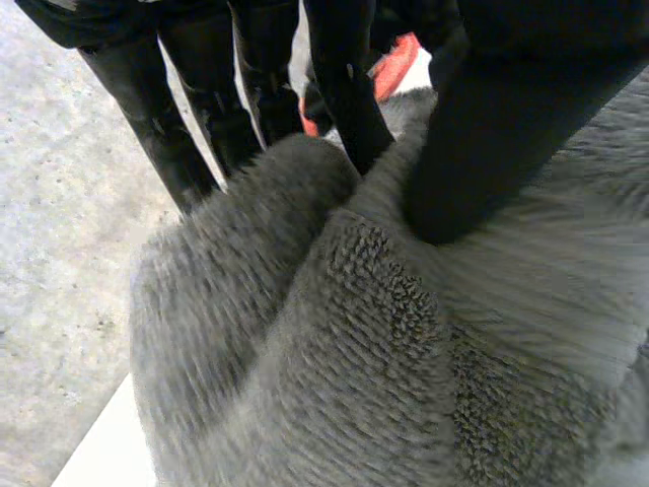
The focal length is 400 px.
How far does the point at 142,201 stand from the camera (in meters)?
0.698

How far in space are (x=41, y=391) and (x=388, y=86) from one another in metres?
0.605

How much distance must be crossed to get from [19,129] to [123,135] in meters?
0.150

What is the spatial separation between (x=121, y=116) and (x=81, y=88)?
7.2 cm

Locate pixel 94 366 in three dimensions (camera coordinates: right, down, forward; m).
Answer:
(-0.337, 0.175, 0.576)

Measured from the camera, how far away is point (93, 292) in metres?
0.604

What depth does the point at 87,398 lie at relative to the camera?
56.0 centimetres

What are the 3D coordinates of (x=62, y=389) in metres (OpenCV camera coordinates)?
(-0.363, 0.196, 0.544)

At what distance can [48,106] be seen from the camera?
2.105ft

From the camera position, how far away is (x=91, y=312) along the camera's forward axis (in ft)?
1.950

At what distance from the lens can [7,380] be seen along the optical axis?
51.0 cm

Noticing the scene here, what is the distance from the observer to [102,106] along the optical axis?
0.702 meters

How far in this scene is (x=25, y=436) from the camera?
0.506 metres

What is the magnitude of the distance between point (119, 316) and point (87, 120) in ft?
1.122

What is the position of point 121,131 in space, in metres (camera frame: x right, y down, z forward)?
(-0.367, -0.208, 0.710)

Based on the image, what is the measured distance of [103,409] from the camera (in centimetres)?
56.8

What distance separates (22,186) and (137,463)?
0.471 m

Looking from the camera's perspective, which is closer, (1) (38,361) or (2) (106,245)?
(1) (38,361)

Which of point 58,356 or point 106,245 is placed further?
point 106,245

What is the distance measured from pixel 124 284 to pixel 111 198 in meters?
0.149

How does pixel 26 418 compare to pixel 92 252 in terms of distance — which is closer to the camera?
pixel 26 418
